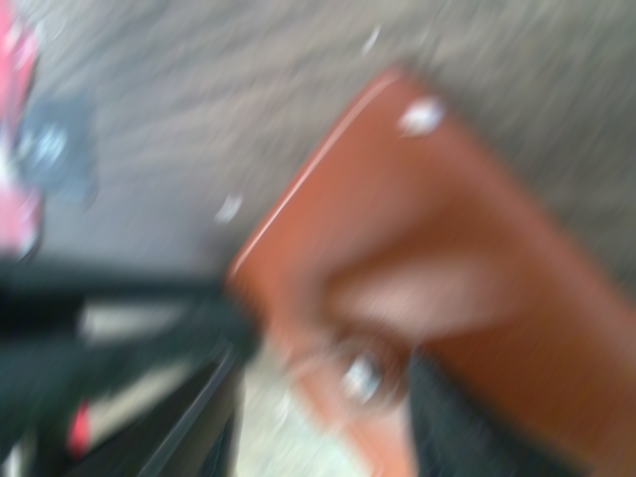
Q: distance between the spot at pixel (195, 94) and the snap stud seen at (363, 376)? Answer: 11.6 centimeters.
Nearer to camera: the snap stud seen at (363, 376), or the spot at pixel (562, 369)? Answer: The spot at pixel (562, 369).
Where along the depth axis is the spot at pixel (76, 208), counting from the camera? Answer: 20.7 centimeters.
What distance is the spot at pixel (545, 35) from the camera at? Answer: 8.3 centimeters.
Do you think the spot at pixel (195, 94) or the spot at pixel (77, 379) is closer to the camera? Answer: The spot at pixel (77, 379).
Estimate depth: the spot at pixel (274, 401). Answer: 14.3 centimeters.
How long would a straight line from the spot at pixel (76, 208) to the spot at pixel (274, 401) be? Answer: 15.2 centimeters.
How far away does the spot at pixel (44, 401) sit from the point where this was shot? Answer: 8.8 centimeters.
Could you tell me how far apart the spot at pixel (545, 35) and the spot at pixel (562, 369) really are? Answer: 7.3 centimeters.
